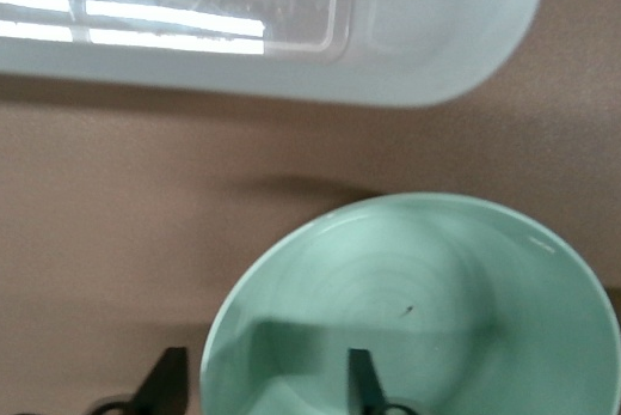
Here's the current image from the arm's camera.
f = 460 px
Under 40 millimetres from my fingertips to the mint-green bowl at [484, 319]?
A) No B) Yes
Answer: A)
